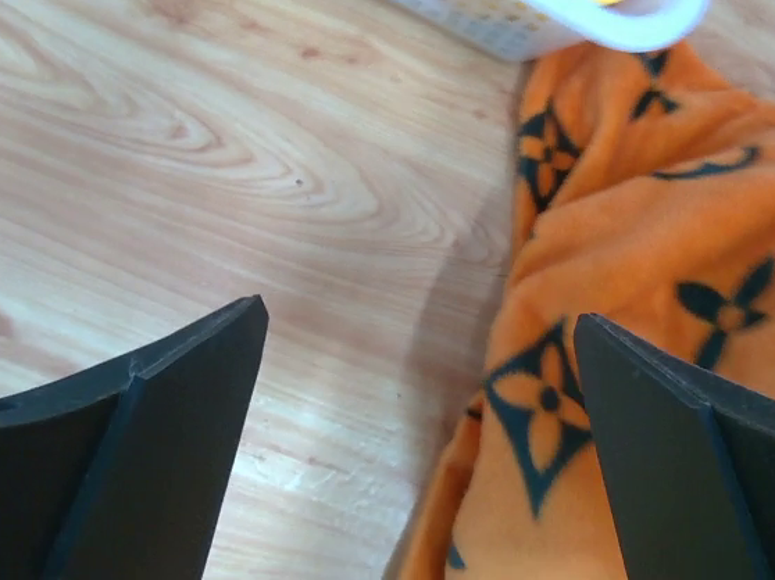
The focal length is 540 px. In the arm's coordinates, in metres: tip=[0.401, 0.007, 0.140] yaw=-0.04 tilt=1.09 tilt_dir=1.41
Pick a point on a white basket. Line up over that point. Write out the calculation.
White basket: pixel (534, 4)
Spot straight below the gripper: (363, 337)
Offset right in the image ~ 0.043 m
Offset up in the image ~ 0.117 m
Image right, in the arm's axes = (cos(yaw), sin(yaw)) = (cos(-0.04), sin(-0.04)) = (0.999, -0.040)
Image up, in the arm's axes = (-sin(yaw), cos(yaw)) = (0.040, 0.999)
Move = offset right * image right + offset up * image up = 0.043 * (0.999, -0.040) + 0.117 * (0.040, 0.999) = (0.048, 0.115) m
Goal = tip + move = (0.401, 0.007) + (0.048, 0.115) = (0.449, 0.122) m
Distance to move = sqrt(0.048**2 + 0.115**2) = 0.125 m
Lined up to begin with (within 0.02 m)? 0.125 >= 0.02, so no
